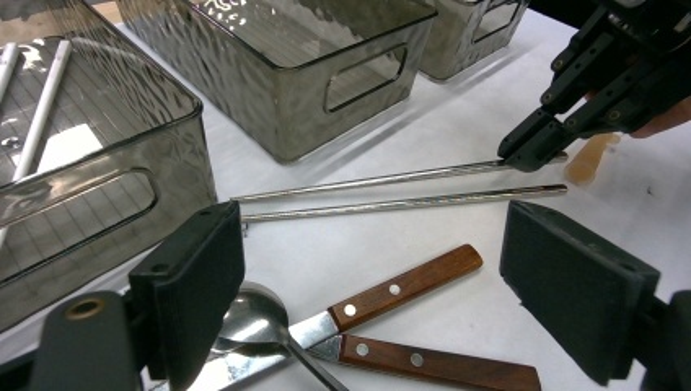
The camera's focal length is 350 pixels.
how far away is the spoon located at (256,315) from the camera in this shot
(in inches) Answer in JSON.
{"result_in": 6.7}
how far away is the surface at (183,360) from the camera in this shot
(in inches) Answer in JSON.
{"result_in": 2.6}
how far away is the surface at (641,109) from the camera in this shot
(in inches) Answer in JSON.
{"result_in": 7.3}
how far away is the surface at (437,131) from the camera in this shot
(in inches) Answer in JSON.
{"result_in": 11.7}
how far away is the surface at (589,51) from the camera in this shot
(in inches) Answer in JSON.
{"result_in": 8.3}
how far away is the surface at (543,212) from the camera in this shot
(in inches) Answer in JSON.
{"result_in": 3.4}
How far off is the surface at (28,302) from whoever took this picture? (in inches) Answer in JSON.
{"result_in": 6.3}
